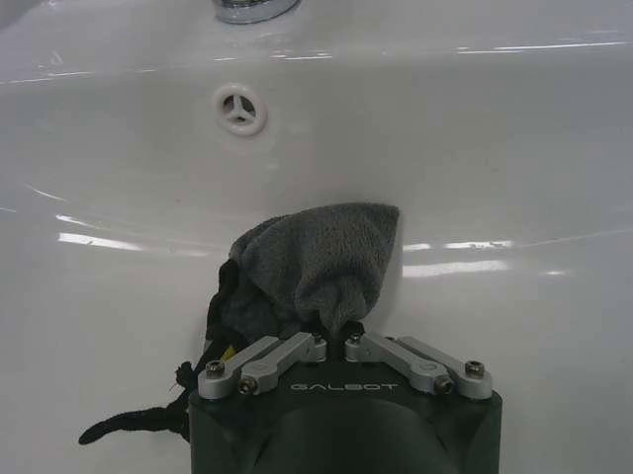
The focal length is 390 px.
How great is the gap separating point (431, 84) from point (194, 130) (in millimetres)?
123

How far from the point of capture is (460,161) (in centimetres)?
19.1

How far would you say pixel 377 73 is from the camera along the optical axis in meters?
0.17

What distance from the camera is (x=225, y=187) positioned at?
8.87 inches

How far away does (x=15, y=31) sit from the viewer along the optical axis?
0.23 m

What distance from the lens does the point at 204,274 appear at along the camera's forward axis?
0.25 meters

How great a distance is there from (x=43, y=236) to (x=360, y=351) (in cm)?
24.1

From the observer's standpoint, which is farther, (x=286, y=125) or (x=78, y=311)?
(x=78, y=311)

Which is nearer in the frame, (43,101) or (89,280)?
(43,101)

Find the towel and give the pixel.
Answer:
[311,268]

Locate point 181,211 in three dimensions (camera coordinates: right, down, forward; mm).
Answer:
(-81, -17, 242)

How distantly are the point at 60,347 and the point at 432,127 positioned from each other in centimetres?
25.5

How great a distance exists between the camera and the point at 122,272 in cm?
26.0

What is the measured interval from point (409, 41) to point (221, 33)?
9.6 cm

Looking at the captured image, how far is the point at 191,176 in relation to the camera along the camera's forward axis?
0.23 m

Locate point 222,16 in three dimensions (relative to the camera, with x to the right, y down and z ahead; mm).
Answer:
(-46, -117, 200)

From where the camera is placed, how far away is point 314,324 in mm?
175

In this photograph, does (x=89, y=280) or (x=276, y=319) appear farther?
(x=89, y=280)
